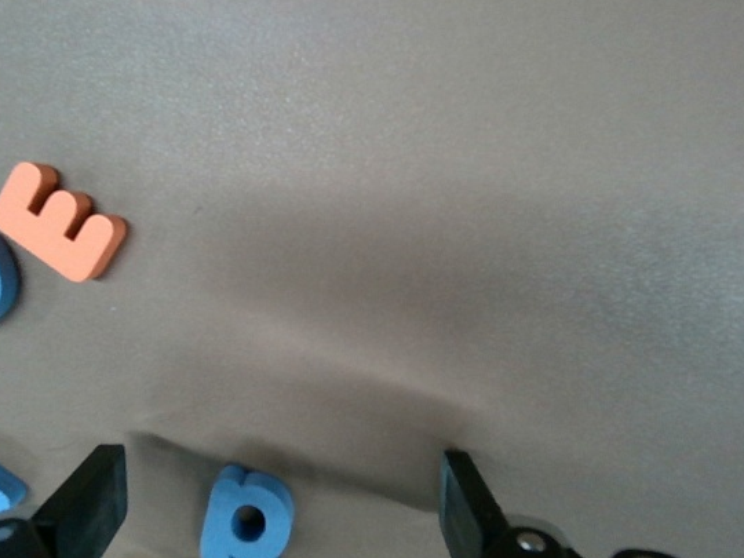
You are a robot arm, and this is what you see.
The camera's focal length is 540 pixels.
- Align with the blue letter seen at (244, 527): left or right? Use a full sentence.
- The blue letter seen at (244, 527) lies to the gripper's left.
